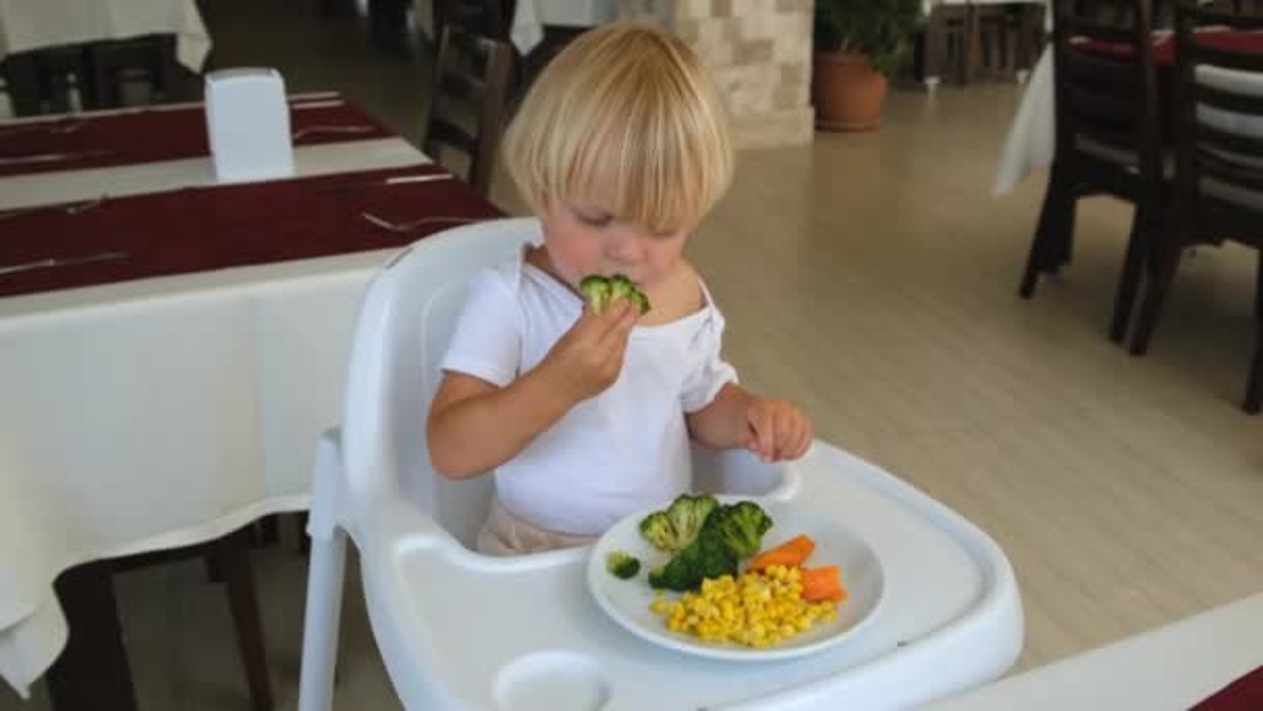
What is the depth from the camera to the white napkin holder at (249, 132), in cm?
177.9
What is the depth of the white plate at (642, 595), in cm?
82.2
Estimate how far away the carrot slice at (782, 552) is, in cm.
83.8
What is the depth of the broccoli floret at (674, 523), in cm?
85.6
